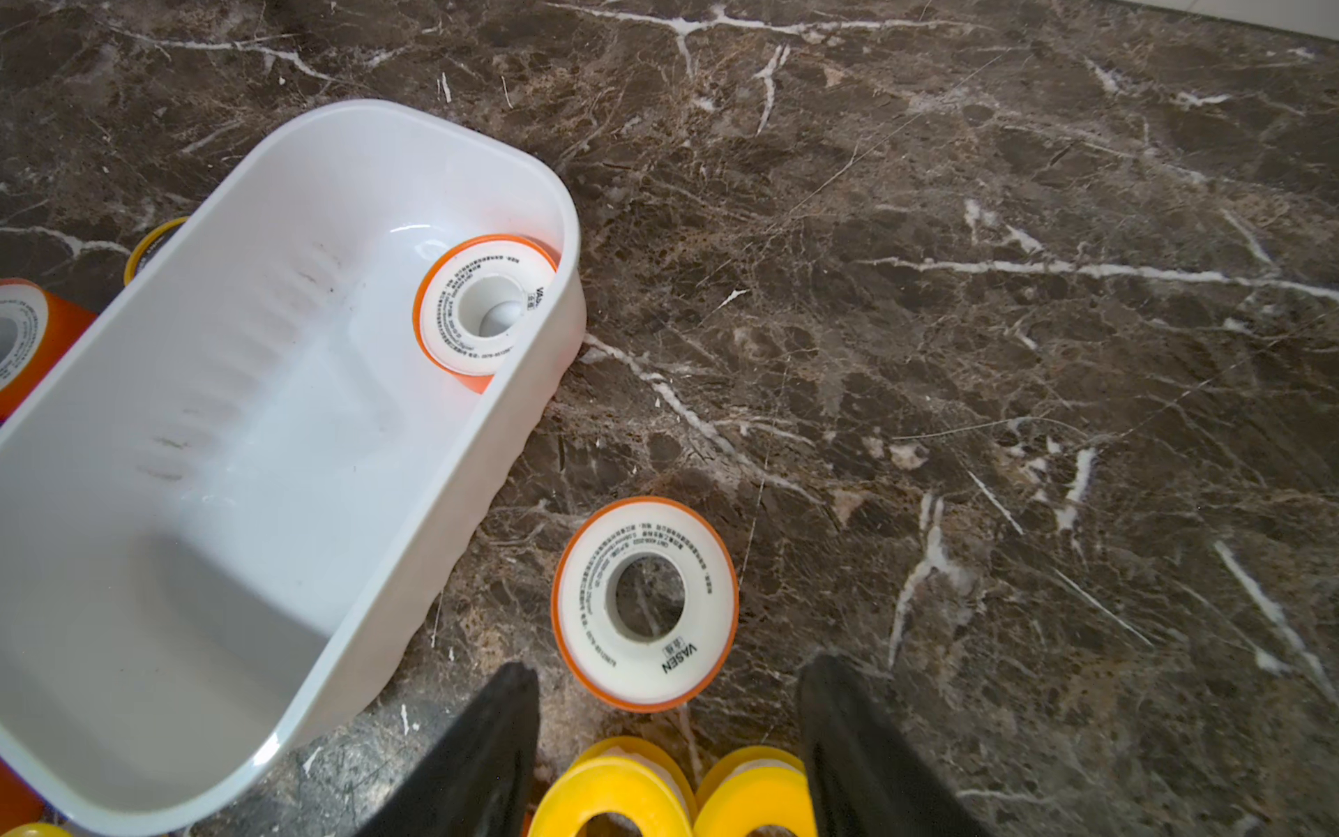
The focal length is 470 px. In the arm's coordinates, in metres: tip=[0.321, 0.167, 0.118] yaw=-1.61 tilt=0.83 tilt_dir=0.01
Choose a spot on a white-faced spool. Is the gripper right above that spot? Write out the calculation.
White-faced spool: pixel (646, 605)
Spot straight below the gripper: (681, 650)
Error right in the picture ~ -0.016 m
Error up in the picture ~ 0.015 m
Picture right, in the arm's axes = (cos(yaw), sin(yaw)) = (cos(-1.61), sin(-1.61)) = (-0.039, -0.999)
Picture up, in the arm's axes = (-sin(yaw), cos(yaw)) = (0.999, -0.039)
Move = error right * picture right + error up * picture up = -0.016 * (-0.039, -0.999) + 0.015 * (0.999, -0.039) = (0.016, 0.015) m
Goal = tip + move = (0.321, 0.167) + (0.016, 0.015) = (0.337, 0.182) m
Length of the move = sqrt(0.016**2 + 0.015**2) = 0.022 m
Lined up (within 0.02 m)? 0.022 >= 0.02, so no
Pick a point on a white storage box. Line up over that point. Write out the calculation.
White storage box: pixel (238, 406)
Spot straight below the gripper: (681, 650)
Error right in the picture ~ -0.220 m
Error up in the picture ~ 0.098 m
Picture right, in the arm's axes = (cos(yaw), sin(yaw)) = (cos(-1.61), sin(-1.61)) = (-0.039, -0.999)
Picture up, in the arm's axes = (-sin(yaw), cos(yaw)) = (0.999, -0.039)
Move = error right * picture right + error up * picture up = -0.220 * (-0.039, -0.999) + 0.098 * (0.999, -0.039) = (0.106, 0.216) m
Goal = tip + move = (0.321, 0.167) + (0.106, 0.216) = (0.427, 0.383) m
Length of the move = sqrt(0.106**2 + 0.216**2) = 0.241 m
Lined up before moving (within 0.02 m)? 0.241 >= 0.02, so no
